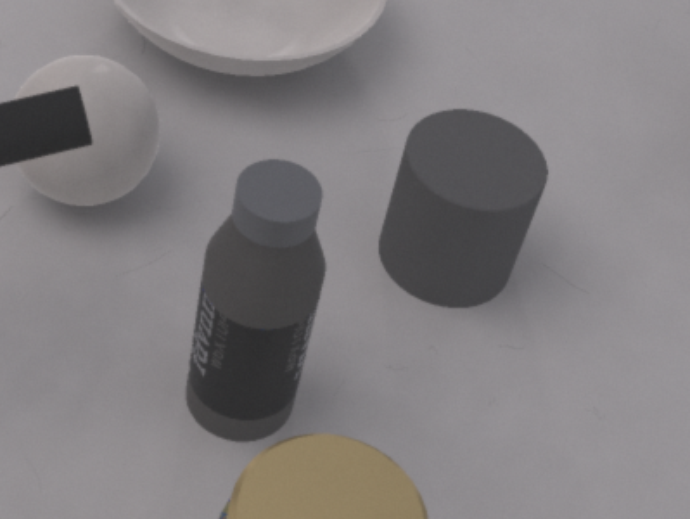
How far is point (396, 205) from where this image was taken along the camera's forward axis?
22.40 inches

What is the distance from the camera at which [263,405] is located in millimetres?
505

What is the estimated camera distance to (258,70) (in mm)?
627

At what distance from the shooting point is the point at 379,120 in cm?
66.1

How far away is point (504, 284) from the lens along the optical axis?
1.945 feet

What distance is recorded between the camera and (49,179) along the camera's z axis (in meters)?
0.551

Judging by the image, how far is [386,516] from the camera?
1.221 ft

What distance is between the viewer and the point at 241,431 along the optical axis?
0.516 m
